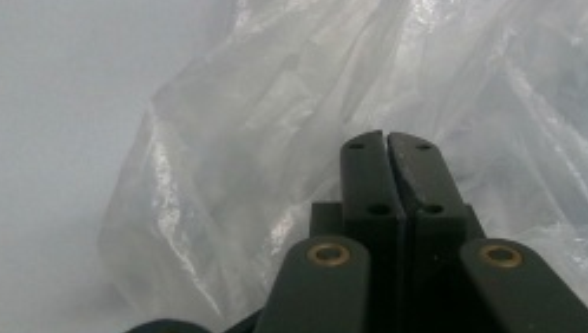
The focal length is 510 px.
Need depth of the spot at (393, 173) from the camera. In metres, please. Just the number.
0.097
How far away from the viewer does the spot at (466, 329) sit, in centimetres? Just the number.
7.2
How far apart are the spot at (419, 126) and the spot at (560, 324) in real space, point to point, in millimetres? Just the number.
94
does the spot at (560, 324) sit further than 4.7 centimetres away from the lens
yep
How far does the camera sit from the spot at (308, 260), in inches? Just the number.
2.9
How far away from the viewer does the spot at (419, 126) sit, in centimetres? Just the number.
14.8
